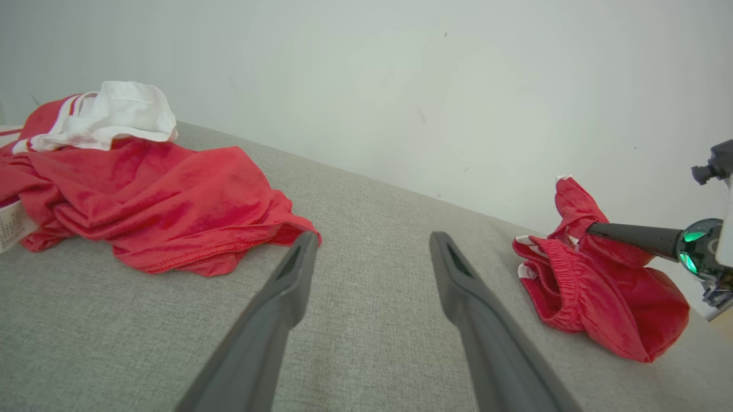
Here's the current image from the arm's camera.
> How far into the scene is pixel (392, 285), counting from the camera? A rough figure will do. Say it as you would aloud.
twenty-four centimetres
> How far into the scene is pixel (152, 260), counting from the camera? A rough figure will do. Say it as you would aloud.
seventeen centimetres
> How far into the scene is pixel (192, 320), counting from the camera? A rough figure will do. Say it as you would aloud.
seventeen centimetres
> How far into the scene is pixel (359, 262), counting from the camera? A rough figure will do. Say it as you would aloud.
twenty-five centimetres
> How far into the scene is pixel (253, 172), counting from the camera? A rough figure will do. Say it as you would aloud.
twenty-five centimetres
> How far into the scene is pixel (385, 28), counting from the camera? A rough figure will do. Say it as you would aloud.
fifty-five centimetres
